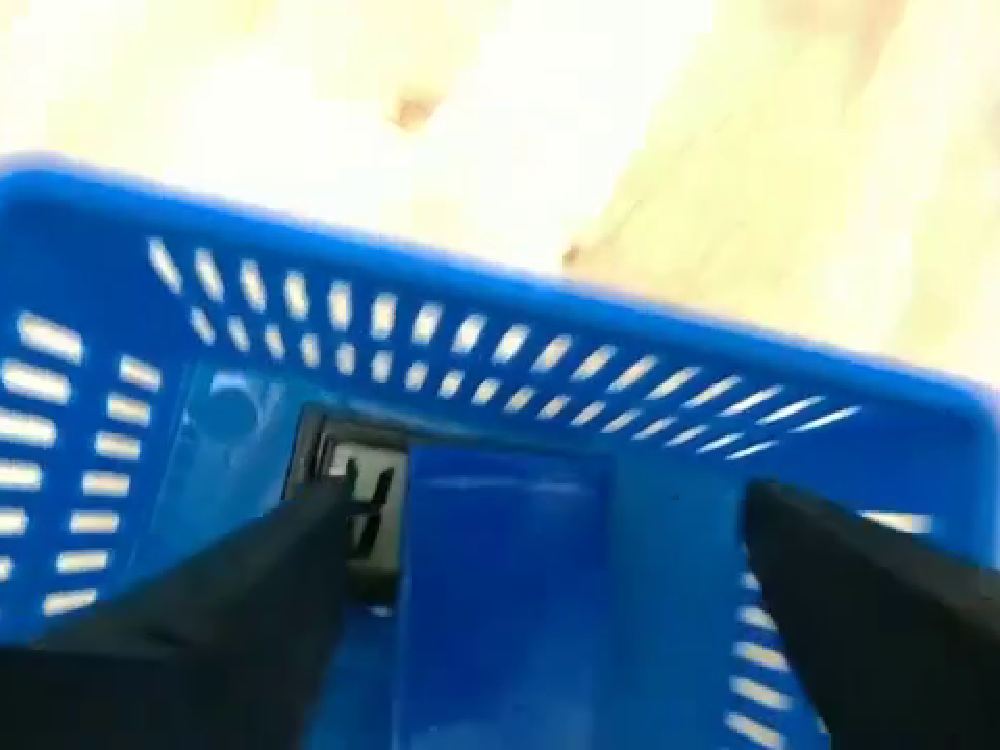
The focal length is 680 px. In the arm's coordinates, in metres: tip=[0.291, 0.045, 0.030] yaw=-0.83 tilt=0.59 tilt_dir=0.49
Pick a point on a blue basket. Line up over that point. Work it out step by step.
Blue basket: at (84, 376)
Spot straight below the gripper: (512, 504)
Gap right in the image ≈ -0.078 m
Gap up in the image ≈ 0.020 m
Image right, in the arm's axes = (cos(yaw), sin(yaw)) = (cos(-0.83), sin(-0.83)) = (0.675, -0.738)
Image up, in the arm's axes = (-sin(yaw), cos(yaw)) = (0.738, 0.675)
Move = gap right * image right + gap up * image up = -0.078 * (0.675, -0.738) + 0.020 * (0.738, 0.675) = (-0.038, 0.071) m
Goal = tip + move = (0.291, 0.045) + (-0.038, 0.071) = (0.253, 0.116) m
Distance to move = sqrt((-0.038)^2 + 0.071^2) = 0.081 m
Lined up before moving (within 0.02 m)? 0.081 >= 0.02, so no
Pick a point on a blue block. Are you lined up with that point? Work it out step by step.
Blue block: at (513, 605)
Spot straight below the gripper: (512, 504)
Gap right in the image ≈ 0.000 m
Gap up in the image ≈ -0.021 m
Image right, in the arm's axes = (cos(yaw), sin(yaw)) = (cos(-0.83), sin(-0.83)) = (0.675, -0.738)
Image up, in the arm's axes = (-sin(yaw), cos(yaw)) = (0.738, 0.675)
Move = gap right * image right + gap up * image up = 0.000 * (0.675, -0.738) + (-0.021) * (0.738, 0.675) = (-0.015, -0.014) m
Goal = tip + move = (0.291, 0.045) + (-0.015, -0.014) = (0.276, 0.031) m
Distance to move = sqrt((-0.015)^2 + (-0.014)^2) = 0.021 m
Lined up (within 0.02 m)? 0.021 >= 0.02, so no
